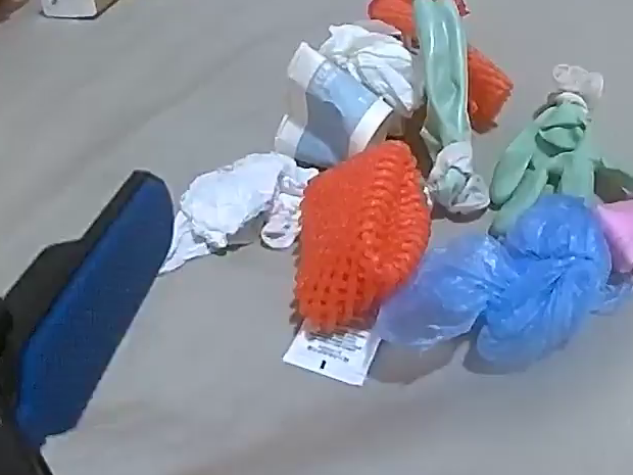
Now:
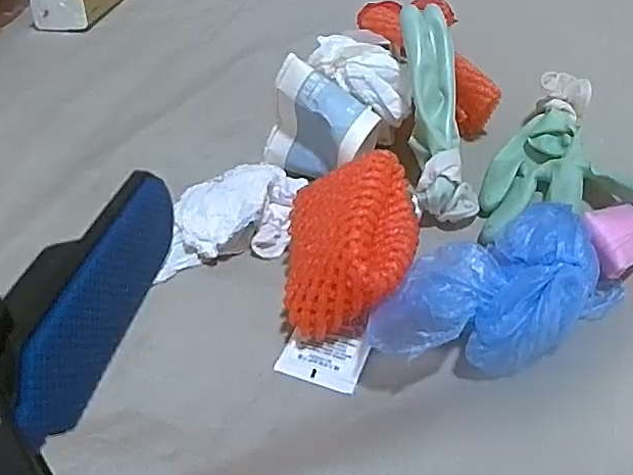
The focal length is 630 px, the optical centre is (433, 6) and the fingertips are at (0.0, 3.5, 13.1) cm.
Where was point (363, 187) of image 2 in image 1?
[376, 177]
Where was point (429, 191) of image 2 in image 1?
[440, 182]
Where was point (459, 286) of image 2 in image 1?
[471, 279]
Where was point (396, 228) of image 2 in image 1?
[408, 219]
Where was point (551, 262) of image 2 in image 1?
[564, 255]
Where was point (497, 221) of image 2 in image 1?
[508, 213]
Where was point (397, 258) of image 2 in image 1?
[409, 250]
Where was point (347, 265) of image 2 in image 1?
[359, 256]
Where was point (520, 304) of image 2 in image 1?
[532, 298]
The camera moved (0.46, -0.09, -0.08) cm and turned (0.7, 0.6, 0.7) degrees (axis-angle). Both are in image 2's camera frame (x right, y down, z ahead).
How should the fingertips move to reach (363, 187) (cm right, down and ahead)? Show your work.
Same point in image 1: (376, 177)
Lens distortion: small
Without the rotation = (376, 177) rotated by (-0.7, -0.6, -0.7) degrees = (371, 186)
Parallax in x = 371 - 363 = 8 px, too small to triangulate
Depth by eye: about 33.7 cm
Right of the camera: about -3.8 cm
Down from the camera: about 10.0 cm
From the fingertips = (right, down, depth) - fingertips = (-3.8, 10.0, 33.7) - (0.0, 3.5, 13.1) = (-3.8, 6.5, 20.6) cm
Would closing now pinch that exact spot? no
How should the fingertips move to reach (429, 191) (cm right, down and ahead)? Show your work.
Same point in image 1: (440, 182)
Lens distortion: small
Without the rotation = (440, 182) rotated by (-0.7, -0.6, -0.7) degrees = (436, 190)
Parallax in x = 436 - 429 = 7 px, too small to triangulate
Depth by eye: about 37.5 cm
Right of the camera: about -0.2 cm
Down from the camera: about 11.3 cm
From the fingertips = (right, down, depth) - fingertips = (-0.2, 11.3, 37.5) - (0.0, 3.5, 13.1) = (-0.2, 7.8, 24.4) cm
Would closing now pinch that exact spot? no
